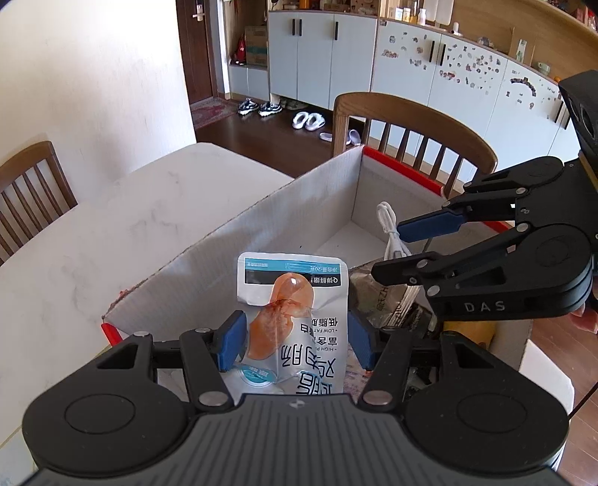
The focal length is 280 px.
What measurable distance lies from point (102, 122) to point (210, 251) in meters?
1.009

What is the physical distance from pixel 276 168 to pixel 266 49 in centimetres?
119.3

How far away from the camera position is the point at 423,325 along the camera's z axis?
220 millimetres

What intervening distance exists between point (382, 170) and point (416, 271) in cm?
14.7

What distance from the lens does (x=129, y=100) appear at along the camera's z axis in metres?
0.816

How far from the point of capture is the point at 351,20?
52.67 inches

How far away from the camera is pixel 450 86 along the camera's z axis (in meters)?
1.240

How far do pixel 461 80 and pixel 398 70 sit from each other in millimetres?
405

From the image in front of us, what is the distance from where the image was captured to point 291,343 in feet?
0.466

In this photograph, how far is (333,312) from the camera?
6.43 inches

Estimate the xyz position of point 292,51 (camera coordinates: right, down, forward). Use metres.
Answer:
(-0.034, -1.543, 1.782)

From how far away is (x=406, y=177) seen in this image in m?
0.248

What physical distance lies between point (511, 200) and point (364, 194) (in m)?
0.182

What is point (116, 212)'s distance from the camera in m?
0.360

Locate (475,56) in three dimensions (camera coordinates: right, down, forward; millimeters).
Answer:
(969, -1053, 1011)

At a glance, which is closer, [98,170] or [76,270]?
[76,270]

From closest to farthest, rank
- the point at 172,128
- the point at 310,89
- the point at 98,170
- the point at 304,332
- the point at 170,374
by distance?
1. the point at 304,332
2. the point at 170,374
3. the point at 98,170
4. the point at 172,128
5. the point at 310,89

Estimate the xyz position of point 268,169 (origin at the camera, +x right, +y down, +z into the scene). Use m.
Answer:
(-0.045, -0.126, 0.424)

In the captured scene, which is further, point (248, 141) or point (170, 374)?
point (248, 141)

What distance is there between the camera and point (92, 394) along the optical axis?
4.9cm

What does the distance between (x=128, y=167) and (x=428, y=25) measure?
185.7 cm

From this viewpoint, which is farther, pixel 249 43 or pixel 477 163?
pixel 249 43

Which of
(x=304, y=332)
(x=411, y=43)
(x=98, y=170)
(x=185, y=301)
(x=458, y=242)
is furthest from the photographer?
(x=411, y=43)
